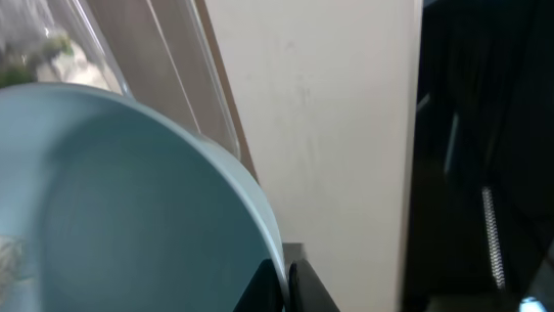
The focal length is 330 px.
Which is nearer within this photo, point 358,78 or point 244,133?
point 358,78

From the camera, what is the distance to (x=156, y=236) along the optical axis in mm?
130

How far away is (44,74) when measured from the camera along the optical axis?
20.9cm

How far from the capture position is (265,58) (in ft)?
2.068

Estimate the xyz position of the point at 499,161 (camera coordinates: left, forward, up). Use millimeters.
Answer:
(-535, 778, -12)

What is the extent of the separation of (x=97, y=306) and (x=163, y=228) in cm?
4.0

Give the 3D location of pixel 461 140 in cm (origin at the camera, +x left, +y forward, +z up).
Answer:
(-42.2, 74.5, 3.5)

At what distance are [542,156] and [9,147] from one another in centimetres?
97.5

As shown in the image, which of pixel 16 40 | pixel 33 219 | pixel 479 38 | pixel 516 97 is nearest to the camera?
pixel 33 219

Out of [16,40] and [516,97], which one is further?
[516,97]

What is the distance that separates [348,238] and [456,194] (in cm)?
31.1

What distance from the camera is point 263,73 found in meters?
0.648

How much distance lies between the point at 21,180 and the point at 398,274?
3.646 ft

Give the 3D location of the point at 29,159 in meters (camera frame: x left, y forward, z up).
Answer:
(0.083, 0.112, -0.001)

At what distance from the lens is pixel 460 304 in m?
1.123

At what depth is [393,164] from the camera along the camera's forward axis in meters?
0.773

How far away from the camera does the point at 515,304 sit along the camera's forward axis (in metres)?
1.119

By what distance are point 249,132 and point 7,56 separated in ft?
1.840

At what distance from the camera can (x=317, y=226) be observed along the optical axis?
91.7 centimetres

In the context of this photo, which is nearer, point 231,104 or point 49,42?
point 49,42

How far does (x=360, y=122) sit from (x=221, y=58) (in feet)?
1.026

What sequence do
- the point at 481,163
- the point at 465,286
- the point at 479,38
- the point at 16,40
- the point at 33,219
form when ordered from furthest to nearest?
1. the point at 465,286
2. the point at 481,163
3. the point at 479,38
4. the point at 16,40
5. the point at 33,219

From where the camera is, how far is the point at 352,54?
2.022 feet
